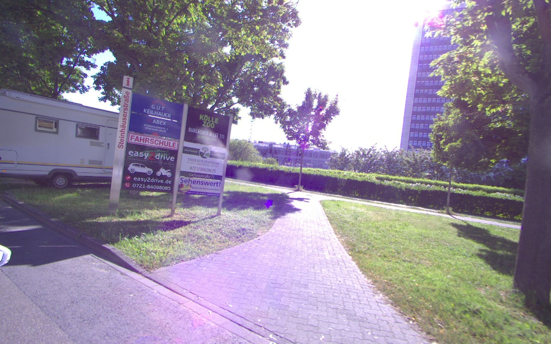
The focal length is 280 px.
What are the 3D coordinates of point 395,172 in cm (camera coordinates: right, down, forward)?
(1674, -97, 3986)

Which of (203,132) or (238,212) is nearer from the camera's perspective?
(203,132)

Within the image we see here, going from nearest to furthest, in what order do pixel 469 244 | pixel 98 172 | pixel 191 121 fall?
pixel 191 121 → pixel 469 244 → pixel 98 172

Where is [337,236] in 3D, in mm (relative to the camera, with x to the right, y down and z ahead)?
(1635, 1455, 7556)

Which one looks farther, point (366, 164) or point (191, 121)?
point (366, 164)

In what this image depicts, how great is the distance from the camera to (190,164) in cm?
761

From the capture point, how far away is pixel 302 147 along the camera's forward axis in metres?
21.5

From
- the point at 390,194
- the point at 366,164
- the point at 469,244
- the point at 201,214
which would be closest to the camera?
the point at 201,214

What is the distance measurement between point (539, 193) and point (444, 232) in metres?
7.36

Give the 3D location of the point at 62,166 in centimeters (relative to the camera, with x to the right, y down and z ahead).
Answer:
(-730, -43, 965)

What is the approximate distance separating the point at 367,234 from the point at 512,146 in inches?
205

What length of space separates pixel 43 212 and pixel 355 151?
38.6 metres

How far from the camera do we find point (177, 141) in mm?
7264

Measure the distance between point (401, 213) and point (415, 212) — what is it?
77.3 inches

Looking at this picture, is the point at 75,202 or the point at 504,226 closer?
the point at 75,202

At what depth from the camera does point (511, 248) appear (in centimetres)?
914

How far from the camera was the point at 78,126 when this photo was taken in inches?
391

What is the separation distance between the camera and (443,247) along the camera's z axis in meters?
7.63

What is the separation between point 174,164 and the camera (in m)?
7.25

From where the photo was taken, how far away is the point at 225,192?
14.1m

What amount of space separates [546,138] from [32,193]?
39.1ft

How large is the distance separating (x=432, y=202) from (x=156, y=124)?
20759 mm

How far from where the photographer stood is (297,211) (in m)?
11.3
